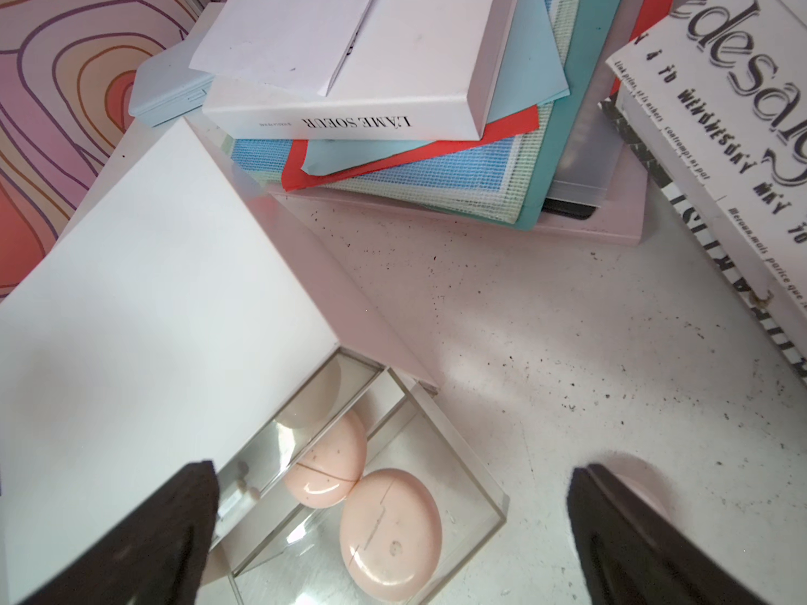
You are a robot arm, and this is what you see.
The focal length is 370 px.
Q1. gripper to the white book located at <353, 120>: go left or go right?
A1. left

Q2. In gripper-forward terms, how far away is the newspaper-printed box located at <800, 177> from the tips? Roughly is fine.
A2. 11 centimetres

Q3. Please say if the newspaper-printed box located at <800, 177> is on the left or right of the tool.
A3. right

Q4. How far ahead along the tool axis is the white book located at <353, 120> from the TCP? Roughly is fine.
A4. 24 centimetres

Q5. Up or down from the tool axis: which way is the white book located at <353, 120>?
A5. up

